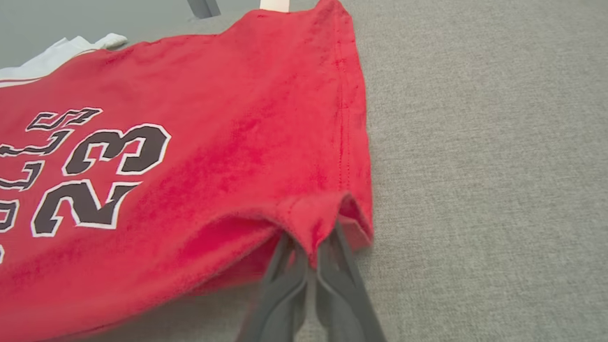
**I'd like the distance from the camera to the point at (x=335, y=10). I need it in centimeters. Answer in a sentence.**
The point at (x=335, y=10) has a depth from the camera of 30 centimeters.

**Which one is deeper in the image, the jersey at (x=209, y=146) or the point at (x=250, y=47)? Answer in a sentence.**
Of the point at (x=250, y=47) and the jersey at (x=209, y=146), the more distant from the viewpoint is the point at (x=250, y=47).

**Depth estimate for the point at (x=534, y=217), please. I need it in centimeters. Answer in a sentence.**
The distance between the lens and the point at (x=534, y=217) is 16 centimeters.

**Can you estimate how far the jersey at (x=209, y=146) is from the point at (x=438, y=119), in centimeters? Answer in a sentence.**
Measured in 3D, the distance from the point at (x=438, y=119) to the jersey at (x=209, y=146) is 14 centimeters.

